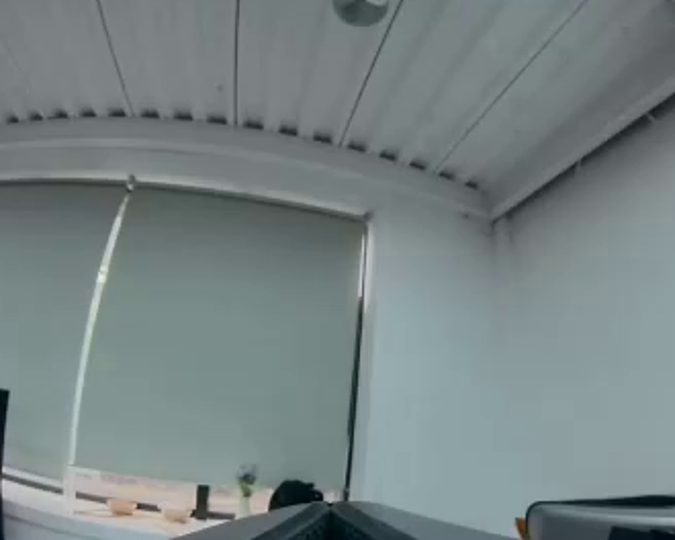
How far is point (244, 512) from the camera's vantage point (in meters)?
1.26

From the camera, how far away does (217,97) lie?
1800 millimetres

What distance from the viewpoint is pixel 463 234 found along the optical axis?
2.30m

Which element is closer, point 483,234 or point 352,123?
point 352,123

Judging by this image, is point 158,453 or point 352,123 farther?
point 352,123

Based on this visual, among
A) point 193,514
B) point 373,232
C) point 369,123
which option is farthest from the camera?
point 373,232

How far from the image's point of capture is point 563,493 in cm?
120.7

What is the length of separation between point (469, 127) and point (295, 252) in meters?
1.37

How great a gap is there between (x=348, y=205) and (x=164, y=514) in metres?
2.30

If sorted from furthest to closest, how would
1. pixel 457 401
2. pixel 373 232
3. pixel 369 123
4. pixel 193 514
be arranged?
1. pixel 373 232
2. pixel 369 123
3. pixel 457 401
4. pixel 193 514

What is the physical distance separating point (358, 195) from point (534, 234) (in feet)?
4.13

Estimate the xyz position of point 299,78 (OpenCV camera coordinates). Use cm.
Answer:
(-19.9, -109.1, 169.9)

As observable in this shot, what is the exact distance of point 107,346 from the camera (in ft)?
5.03

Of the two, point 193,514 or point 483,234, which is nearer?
point 193,514

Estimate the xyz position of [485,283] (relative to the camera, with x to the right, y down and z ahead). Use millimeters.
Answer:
(1086, 64, 2187)

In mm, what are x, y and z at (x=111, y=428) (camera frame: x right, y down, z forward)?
(-1314, 843, 1354)

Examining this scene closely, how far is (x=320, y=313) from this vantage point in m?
1.96

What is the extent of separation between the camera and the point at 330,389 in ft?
5.87

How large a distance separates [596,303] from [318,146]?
194.7 centimetres

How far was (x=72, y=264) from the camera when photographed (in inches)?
65.18

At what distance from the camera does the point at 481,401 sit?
1816 millimetres

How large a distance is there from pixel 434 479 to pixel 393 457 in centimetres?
32.8

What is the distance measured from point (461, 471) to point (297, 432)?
1.08 m
